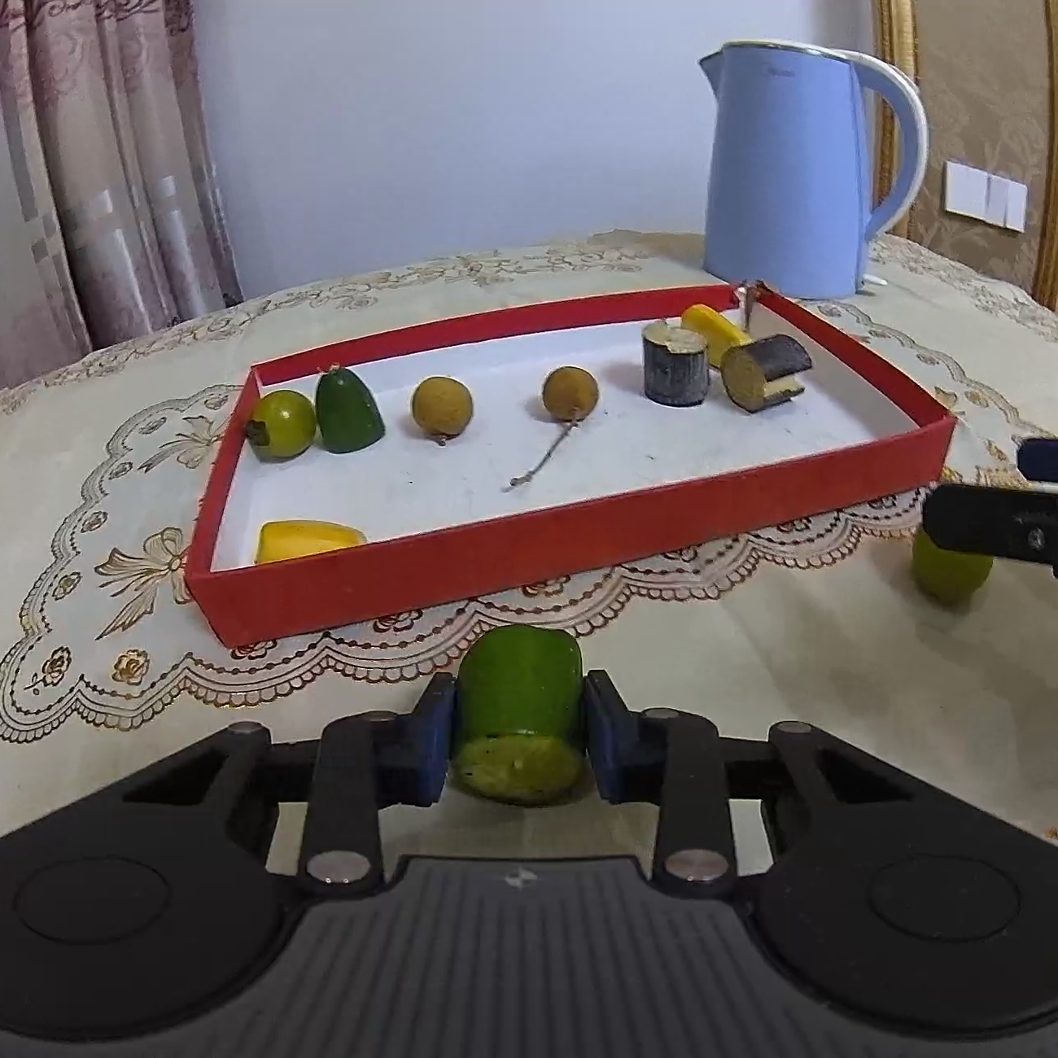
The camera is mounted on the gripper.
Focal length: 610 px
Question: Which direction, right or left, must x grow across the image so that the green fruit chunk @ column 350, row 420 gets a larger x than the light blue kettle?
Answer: left

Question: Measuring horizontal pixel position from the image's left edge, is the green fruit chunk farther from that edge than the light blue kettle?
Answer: no

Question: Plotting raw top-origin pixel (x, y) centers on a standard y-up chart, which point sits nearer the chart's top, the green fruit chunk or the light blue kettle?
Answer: the green fruit chunk

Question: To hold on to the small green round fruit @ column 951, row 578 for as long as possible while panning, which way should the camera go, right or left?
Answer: right

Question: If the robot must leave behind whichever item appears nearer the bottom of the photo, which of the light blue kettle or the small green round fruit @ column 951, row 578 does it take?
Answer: the light blue kettle

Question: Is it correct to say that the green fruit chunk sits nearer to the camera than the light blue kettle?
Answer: yes

